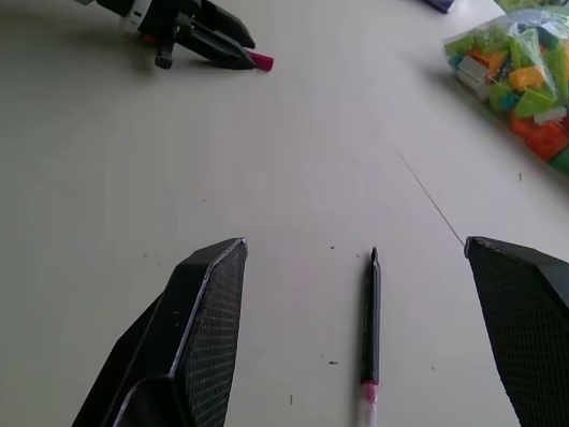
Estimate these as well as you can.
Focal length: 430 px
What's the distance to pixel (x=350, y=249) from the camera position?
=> Approximately 309 mm
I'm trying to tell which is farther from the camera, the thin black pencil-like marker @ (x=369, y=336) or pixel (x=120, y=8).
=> Pixel (x=120, y=8)
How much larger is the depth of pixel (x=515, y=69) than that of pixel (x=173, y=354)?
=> Approximately 377 mm
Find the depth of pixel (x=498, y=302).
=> Approximately 87 mm
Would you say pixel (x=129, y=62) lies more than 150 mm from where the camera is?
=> Yes
